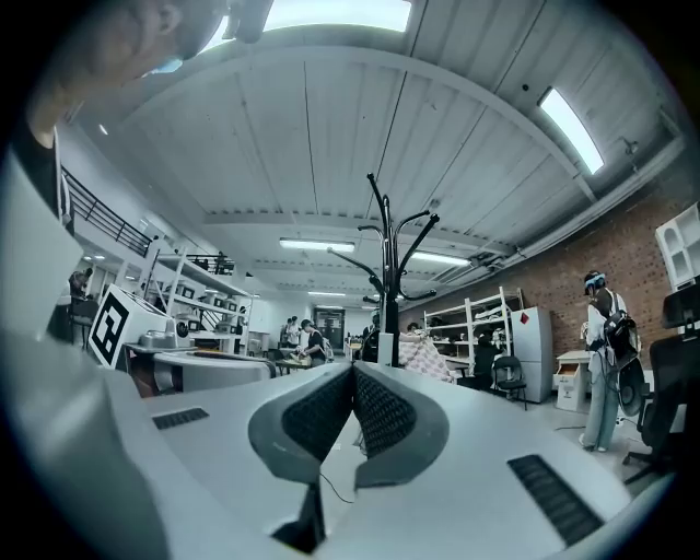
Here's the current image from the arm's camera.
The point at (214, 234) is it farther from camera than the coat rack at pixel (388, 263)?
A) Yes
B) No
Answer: A)
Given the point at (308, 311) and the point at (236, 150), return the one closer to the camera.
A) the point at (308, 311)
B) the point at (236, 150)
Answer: B)
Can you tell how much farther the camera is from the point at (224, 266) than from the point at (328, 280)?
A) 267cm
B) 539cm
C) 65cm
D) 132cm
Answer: D)
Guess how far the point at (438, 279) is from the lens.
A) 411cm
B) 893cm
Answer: A)
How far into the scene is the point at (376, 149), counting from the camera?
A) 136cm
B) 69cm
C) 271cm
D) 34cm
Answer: A)
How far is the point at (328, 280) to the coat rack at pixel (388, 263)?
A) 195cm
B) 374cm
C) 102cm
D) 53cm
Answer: B)
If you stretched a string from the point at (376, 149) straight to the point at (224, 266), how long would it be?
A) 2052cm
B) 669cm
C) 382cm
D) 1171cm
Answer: B)
